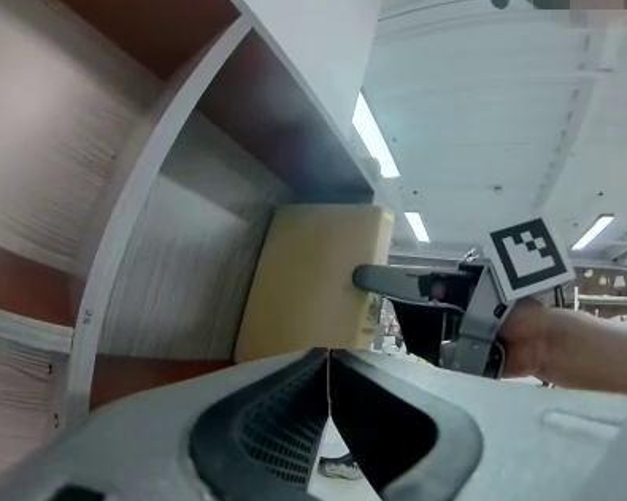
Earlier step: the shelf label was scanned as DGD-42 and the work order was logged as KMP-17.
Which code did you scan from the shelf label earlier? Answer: DGD-42
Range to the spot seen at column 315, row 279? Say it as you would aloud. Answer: twenty-seven centimetres
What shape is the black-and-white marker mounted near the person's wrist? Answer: The marker is square.
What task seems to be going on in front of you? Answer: Handling a box-like object at a shelf
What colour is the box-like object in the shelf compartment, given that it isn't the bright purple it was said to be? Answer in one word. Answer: Yellow
